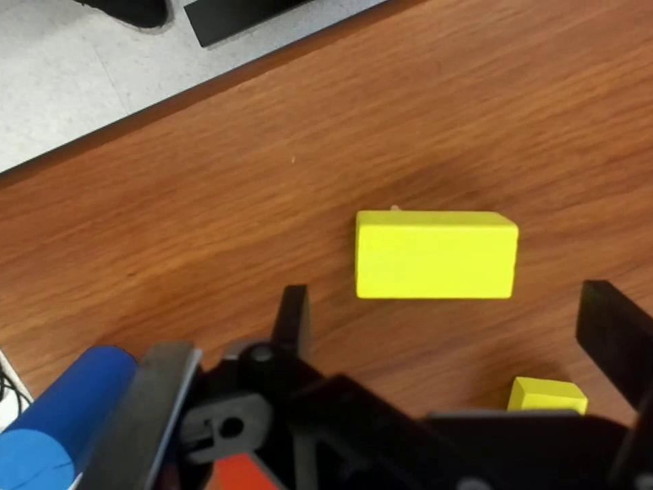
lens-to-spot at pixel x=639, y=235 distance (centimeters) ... 21.2
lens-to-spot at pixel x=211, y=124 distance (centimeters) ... 20.7
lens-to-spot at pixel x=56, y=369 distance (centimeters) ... 24.4
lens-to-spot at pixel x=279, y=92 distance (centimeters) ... 20.2
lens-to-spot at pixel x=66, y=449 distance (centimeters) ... 18.9
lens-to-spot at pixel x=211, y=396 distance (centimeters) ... 11.1
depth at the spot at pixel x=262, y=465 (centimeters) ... 11.1
